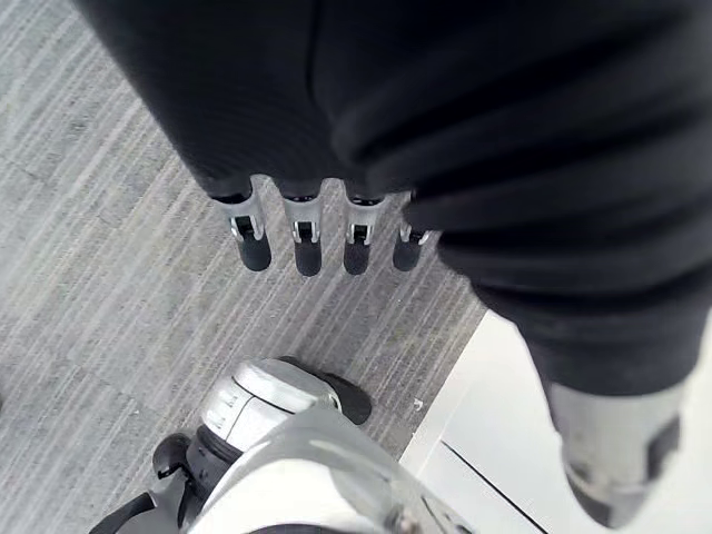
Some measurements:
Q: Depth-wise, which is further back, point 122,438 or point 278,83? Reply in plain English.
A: It's point 122,438.
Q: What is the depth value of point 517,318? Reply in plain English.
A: 3.0 in from the camera.
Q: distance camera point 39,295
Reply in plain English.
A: Roughly 20.8 in.
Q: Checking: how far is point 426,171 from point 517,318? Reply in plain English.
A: It's about 1.5 in.
